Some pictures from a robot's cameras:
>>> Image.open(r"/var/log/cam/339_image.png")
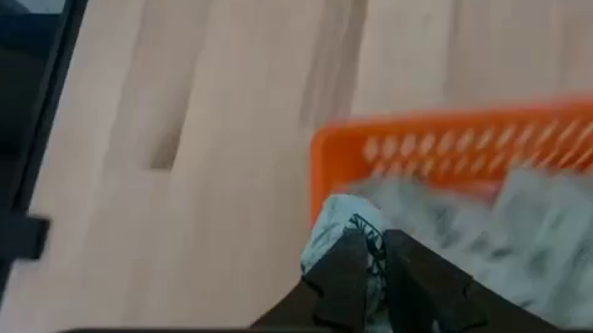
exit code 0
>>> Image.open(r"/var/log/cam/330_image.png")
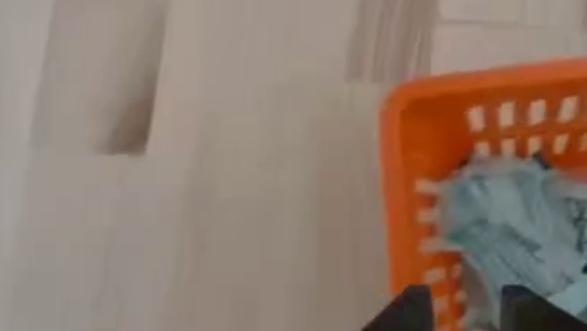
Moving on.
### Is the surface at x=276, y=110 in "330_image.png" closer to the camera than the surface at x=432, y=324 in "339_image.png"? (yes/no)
no

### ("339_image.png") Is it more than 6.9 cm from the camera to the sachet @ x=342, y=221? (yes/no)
yes

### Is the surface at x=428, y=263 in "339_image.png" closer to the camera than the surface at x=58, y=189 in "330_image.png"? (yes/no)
yes

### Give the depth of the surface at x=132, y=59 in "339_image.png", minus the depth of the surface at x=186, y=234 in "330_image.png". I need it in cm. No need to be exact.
5 cm

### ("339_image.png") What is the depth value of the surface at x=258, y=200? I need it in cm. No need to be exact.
~21 cm

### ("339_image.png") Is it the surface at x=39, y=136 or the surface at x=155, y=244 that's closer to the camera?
the surface at x=155, y=244

